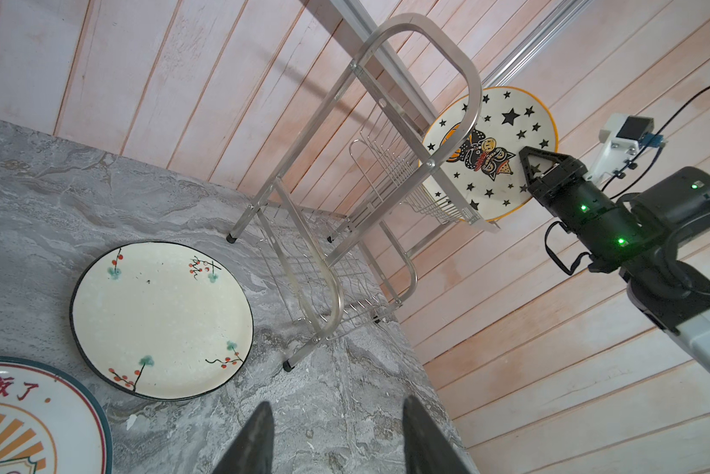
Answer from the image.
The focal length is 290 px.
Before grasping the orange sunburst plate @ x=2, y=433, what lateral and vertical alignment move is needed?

9.9 inches left, then 4.9 inches down

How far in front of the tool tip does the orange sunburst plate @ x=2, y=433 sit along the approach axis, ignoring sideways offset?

3.0 inches

